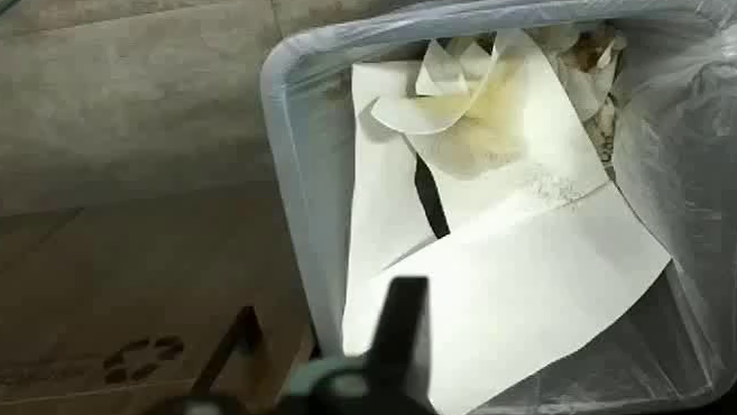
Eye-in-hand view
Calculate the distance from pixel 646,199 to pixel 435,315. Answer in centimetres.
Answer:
Somewhere around 24.2cm.
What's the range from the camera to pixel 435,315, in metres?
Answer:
Approximately 0.827m.
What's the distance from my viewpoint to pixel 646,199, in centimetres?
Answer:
Looks like 72.3cm.
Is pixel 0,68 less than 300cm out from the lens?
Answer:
Yes.
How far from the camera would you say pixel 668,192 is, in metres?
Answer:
Depth: 0.687m.
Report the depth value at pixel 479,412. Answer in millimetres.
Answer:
About 776mm from the camera.
